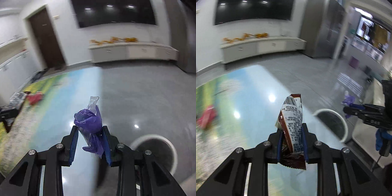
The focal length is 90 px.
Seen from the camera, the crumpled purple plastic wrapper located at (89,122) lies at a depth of 9.3 centimetres.
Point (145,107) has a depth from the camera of 80.7 centimetres.
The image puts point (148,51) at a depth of 134.2 centimetres.
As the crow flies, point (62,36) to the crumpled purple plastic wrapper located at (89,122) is 199.0 centimetres.
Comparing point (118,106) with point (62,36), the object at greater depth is point (62,36).
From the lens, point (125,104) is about 88.8 centimetres away.
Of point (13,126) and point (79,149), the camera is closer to point (79,149).
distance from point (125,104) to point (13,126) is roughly 89.0 centimetres
